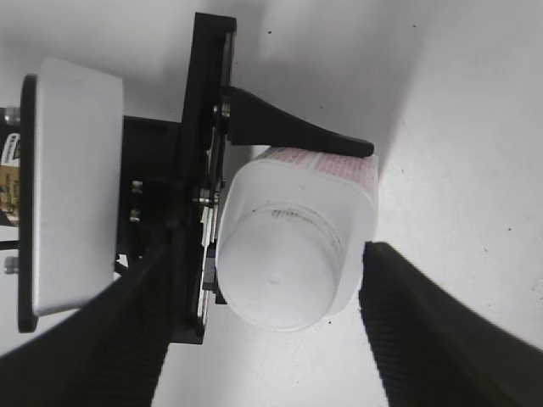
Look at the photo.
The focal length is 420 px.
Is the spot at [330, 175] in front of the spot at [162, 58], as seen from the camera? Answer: yes
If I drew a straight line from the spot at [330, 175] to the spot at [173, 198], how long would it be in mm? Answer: 63 millimetres
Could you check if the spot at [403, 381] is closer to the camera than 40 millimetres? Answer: no
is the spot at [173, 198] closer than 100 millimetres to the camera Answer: no
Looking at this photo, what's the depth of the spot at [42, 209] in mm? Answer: 113 millimetres
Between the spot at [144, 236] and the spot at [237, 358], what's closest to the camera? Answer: the spot at [144, 236]
